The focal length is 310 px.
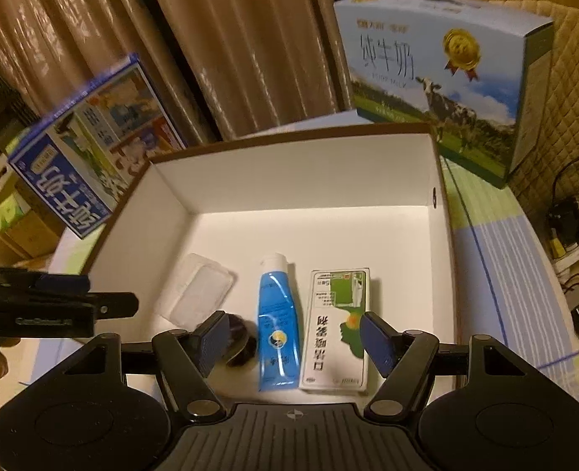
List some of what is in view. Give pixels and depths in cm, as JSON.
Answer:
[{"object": "tube", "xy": [279, 322], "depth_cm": 29.8}]

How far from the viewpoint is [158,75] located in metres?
1.211

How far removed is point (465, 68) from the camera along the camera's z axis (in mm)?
262

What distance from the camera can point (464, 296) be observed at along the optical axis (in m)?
0.270

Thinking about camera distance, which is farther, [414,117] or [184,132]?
[184,132]

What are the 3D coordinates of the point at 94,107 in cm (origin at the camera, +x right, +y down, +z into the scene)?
(-30.4, -20.0, 39.0)

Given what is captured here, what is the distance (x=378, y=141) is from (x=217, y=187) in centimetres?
21.2

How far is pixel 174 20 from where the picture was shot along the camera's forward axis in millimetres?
1035

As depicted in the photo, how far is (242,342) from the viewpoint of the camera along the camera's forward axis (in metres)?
0.284

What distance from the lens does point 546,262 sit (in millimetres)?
254

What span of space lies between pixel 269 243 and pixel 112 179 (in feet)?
1.061

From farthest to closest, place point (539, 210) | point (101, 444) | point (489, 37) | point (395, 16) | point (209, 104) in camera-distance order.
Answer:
point (209, 104), point (539, 210), point (395, 16), point (489, 37), point (101, 444)

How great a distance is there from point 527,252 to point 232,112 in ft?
4.659

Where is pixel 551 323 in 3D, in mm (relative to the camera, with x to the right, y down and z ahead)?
(257, 85, 218)

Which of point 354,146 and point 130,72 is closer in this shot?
point 354,146

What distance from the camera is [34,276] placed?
0.662 feet

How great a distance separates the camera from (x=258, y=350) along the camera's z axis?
11.66 inches

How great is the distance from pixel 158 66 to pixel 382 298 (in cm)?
137.1
